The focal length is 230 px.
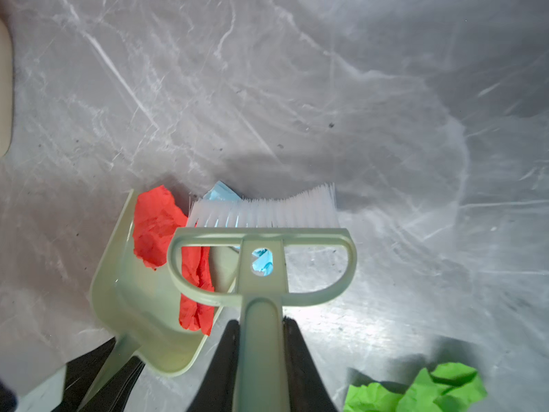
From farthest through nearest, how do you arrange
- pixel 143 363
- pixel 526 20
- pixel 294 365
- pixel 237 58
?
pixel 143 363 > pixel 237 58 > pixel 526 20 > pixel 294 365

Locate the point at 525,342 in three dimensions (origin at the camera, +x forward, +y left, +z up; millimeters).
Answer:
(149, -149, -76)

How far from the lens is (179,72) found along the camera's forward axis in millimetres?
197

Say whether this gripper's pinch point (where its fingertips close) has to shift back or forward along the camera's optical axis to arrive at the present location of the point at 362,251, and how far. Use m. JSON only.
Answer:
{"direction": "forward", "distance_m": 0.074}

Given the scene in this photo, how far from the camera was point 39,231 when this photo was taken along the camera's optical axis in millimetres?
280

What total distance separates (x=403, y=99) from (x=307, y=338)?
176mm

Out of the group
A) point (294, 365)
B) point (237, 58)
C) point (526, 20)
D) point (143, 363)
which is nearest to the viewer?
point (294, 365)

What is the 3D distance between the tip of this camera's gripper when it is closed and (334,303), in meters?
0.101

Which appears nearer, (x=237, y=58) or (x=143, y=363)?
(x=237, y=58)

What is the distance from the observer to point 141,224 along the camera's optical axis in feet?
0.662

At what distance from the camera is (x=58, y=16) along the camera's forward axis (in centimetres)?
23.2

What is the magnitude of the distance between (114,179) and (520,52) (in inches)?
12.76

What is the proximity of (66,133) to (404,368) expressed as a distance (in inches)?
15.12

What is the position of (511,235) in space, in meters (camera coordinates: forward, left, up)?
(0.145, -0.139, -0.016)

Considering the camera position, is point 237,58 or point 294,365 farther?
point 237,58

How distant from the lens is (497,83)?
13.8cm

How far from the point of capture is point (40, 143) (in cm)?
26.2

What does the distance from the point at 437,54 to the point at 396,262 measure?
0.125m

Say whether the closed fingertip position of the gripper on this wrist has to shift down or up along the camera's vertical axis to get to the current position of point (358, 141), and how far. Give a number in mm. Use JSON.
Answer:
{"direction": "up", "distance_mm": 89}

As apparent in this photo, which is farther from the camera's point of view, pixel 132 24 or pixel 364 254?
pixel 132 24

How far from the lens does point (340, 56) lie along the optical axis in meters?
0.159

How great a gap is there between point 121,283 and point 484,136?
31.8cm

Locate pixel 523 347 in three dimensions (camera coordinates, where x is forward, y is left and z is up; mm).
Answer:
(149, -148, -79)

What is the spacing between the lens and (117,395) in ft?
0.574

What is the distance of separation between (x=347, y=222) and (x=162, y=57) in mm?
209

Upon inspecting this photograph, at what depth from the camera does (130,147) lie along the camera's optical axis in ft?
0.726

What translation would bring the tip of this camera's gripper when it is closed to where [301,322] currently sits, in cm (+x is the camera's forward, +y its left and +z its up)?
(9.3, -2.7, -3.9)
